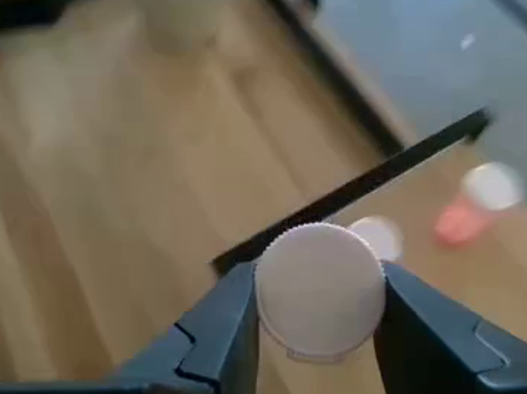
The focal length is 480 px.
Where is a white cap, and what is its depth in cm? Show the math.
Pixel: (319, 273)
Endpoints: (313, 225), (329, 358)
Size in the image = sqrt((329 - 313)^2 + (358 - 225)^2) = 134 px
True size ≈ 2.6 cm
Distance = focal length * true size / size in the image = 480 * 2.6 / 134 = 9.3 cm
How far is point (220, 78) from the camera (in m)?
0.536
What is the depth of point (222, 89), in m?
0.530
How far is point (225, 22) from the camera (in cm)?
57.2
